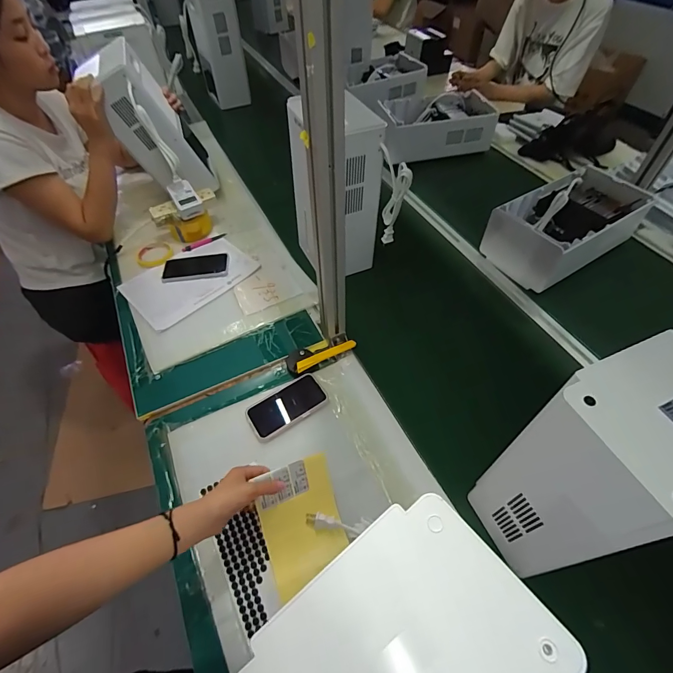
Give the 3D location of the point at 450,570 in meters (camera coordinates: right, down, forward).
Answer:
(0.080, 0.164, 0.265)

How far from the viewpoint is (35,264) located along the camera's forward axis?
104.2 cm

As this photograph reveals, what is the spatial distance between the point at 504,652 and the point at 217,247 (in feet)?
3.214

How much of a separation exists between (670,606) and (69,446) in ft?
5.861

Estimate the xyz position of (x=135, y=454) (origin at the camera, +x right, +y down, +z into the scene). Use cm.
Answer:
(-78.9, 46.3, 148.6)

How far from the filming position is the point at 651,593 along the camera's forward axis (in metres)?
0.521

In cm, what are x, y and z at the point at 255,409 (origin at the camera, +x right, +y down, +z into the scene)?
(-15.5, 13.9, 72.0)

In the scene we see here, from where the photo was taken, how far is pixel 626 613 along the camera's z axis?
522mm

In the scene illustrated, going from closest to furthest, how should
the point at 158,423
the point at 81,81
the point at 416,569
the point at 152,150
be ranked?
the point at 416,569 → the point at 158,423 → the point at 81,81 → the point at 152,150

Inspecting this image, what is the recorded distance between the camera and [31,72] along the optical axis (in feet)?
2.878

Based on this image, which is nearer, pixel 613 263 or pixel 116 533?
pixel 116 533

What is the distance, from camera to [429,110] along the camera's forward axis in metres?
1.277

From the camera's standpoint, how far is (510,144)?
131.3 cm

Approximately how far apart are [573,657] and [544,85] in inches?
72.30

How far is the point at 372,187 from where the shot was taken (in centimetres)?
79.3

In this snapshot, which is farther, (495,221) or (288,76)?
(288,76)

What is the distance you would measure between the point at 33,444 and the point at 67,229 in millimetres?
980

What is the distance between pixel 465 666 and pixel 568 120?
153.4cm

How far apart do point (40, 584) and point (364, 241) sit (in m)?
0.782

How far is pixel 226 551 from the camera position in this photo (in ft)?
1.931

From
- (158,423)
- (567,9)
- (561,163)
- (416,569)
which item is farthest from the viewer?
(567,9)

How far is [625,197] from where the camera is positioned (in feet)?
3.106

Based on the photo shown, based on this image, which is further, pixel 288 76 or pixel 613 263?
pixel 288 76
